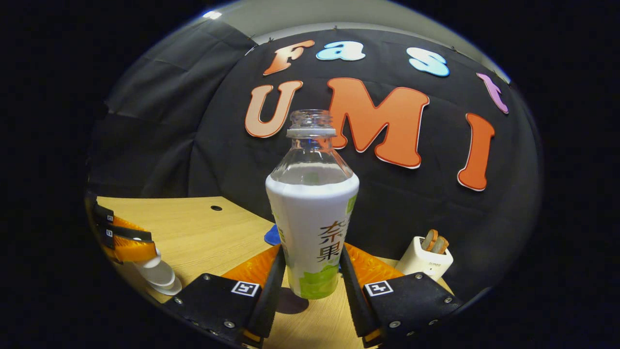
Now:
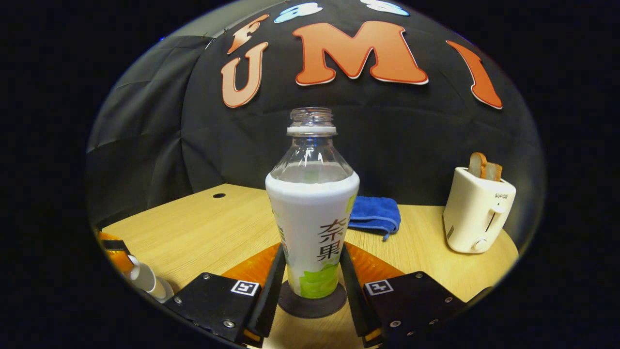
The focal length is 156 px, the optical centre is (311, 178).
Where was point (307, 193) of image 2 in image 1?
moved
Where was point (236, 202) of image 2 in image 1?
[232, 219]
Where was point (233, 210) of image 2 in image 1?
[230, 226]
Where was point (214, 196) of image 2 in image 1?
[211, 206]
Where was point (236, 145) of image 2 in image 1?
[243, 169]
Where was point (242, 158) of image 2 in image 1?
[246, 182]
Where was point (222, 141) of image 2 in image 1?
[232, 161]
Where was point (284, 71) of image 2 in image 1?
hidden
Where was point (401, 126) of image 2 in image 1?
[380, 198]
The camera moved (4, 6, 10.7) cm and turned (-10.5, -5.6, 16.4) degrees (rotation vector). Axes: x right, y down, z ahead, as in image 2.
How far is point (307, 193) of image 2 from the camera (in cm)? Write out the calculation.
In image 1: it moved, so can't triangulate
Estimated depth ≈ 7.7 cm
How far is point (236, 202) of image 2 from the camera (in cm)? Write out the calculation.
In image 1: (232, 219)
Lens distortion: too large to triangulate
Estimated depth ≈ 44.0 cm
